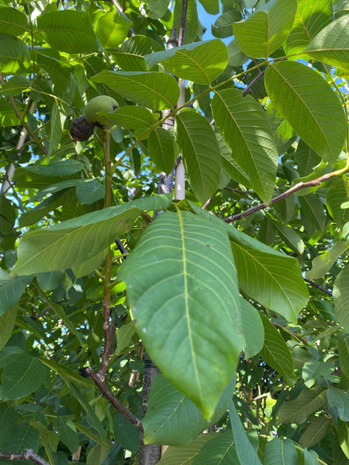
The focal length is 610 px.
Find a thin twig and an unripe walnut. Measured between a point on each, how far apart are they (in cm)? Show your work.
Thin twig: pixel (114, 399), depth: about 76.4 cm
Unripe walnut: pixel (99, 107), depth: about 81.2 cm
Offset across the image: about 37.4 cm
Depth offset = 81.2 - 76.4 = 4.8 cm
Distance = sqrt(offset across the image^2 + depth offset^2) = sqrt(37.4^2 + 4.8^2) = 37.7 cm
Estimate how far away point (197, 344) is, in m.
0.478
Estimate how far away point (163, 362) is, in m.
0.467
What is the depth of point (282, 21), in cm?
72.1
